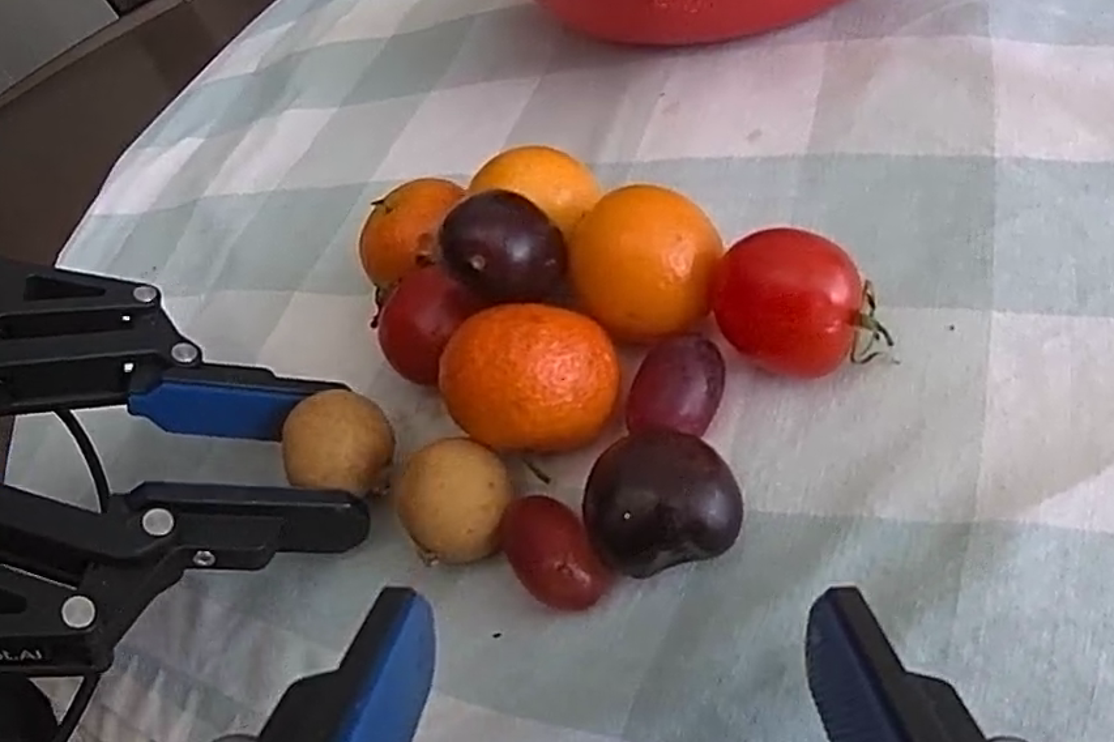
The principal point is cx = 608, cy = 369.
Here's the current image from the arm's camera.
Estimate the camera-relative 3D coordinates of the dark plum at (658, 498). Units: centimeters. Axes: x right, y down, z forward.
Answer: (0.8, 1.8, 14.6)
